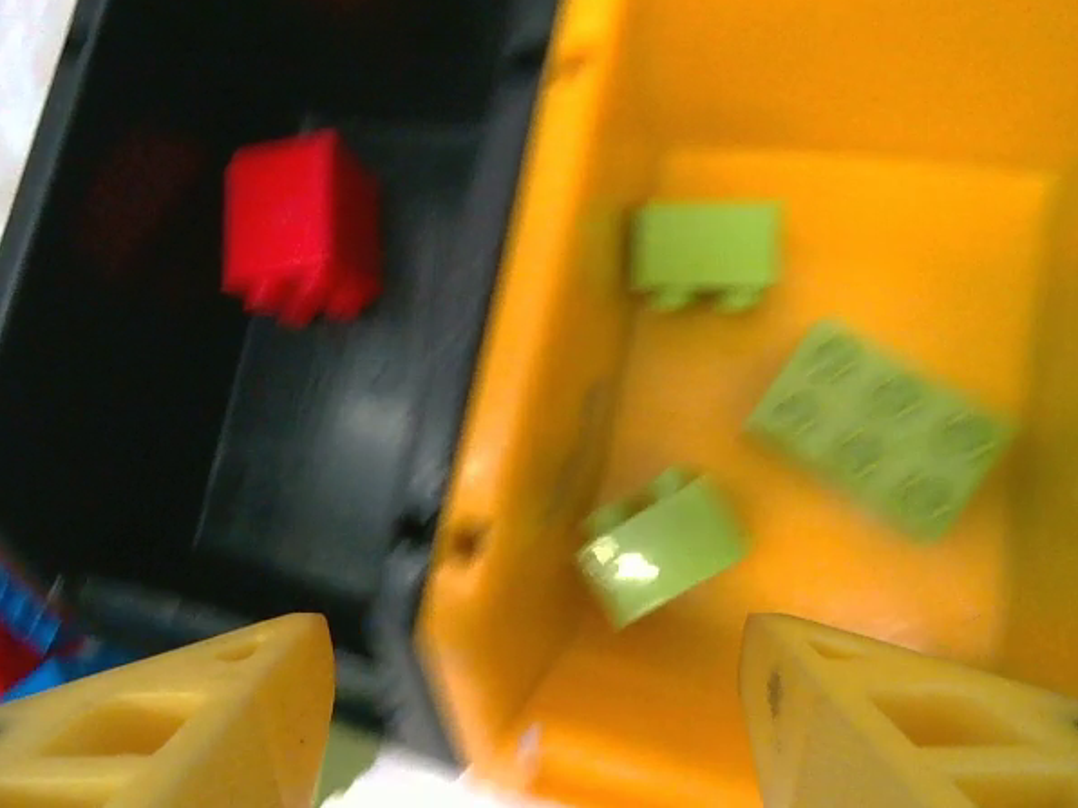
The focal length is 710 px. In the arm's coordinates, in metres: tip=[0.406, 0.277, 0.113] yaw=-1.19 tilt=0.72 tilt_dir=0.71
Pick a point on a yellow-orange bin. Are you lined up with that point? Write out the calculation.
Yellow-orange bin: pixel (907, 93)
Spot straight below the gripper: (615, 608)
Error right in the image ≈ 0.069 m
Error up in the image ≈ 0.111 m
Image right, in the arm's axes = (cos(yaw), sin(yaw)) = (cos(-1.19), sin(-1.19)) = (0.372, -0.928)
Image up, in the arm's axes = (-sin(yaw), cos(yaw)) = (0.928, 0.372)
Move = error right × image right + error up × image up = 0.069 × (0.372, -0.928) + 0.111 × (0.928, 0.372) = (0.129, -0.023) m
Target = tip + move = (0.406, 0.277) + (0.129, -0.023) = (0.535, 0.254) m
Length of the move = √(0.129² + (-0.023)²) = 0.131 m
Lined up (within 0.02 m)? 0.131 ≥ 0.02, so no
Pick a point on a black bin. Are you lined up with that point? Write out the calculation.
Black bin: pixel (172, 445)
Spot straight below the gripper: (615, 608)
Error right in the image ≈ -0.131 m
Error up in the image ≈ 0.043 m
Image right, in the arm's axes = (cos(yaw), sin(yaw)) = (cos(-1.19), sin(-1.19)) = (0.372, -0.928)
Image up, in the arm's axes = (-sin(yaw), cos(yaw)) = (0.928, 0.372)
Move = error right × image right + error up × image up = -0.131 × (0.372, -0.928) + 0.043 × (0.928, 0.372) = (-0.009, 0.138) m
Target = tip + move = (0.406, 0.277) + (-0.009, 0.138) = (0.397, 0.415) m
Length of the move = √((-0.009)² + 0.138²) = 0.138 m
Lined up (within 0.02 m)? 0.138 ≥ 0.02, so no
